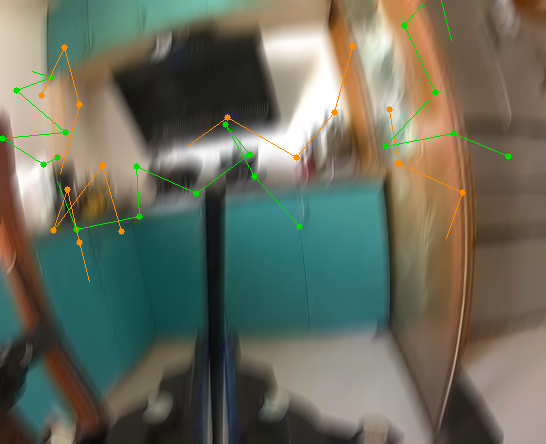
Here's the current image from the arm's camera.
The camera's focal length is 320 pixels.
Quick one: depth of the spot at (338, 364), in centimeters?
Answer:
128 cm
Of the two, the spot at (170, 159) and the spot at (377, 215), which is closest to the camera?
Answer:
the spot at (377, 215)
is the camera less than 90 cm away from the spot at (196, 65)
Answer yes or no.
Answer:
no
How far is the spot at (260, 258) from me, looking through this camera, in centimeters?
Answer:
149 cm
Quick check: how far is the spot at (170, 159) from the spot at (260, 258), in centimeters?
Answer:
95 cm
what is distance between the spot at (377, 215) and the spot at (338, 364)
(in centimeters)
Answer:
68 cm
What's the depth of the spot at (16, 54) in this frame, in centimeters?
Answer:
128 cm
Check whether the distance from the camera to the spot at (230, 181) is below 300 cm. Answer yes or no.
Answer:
yes
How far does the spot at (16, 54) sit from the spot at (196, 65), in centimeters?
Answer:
116 cm
